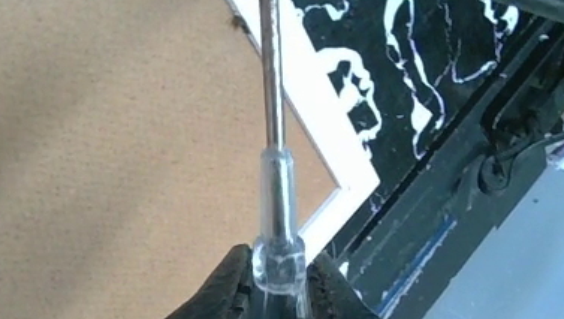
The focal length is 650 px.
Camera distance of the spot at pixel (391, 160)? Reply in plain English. Looks like 34.0 cm.
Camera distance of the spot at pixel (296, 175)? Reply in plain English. Looks like 26.1 cm.
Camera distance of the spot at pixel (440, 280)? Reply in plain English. Looks like 44.2 cm.
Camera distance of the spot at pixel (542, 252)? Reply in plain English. Looks like 56.0 cm.
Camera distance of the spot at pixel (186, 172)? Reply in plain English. Looks like 22.4 cm.
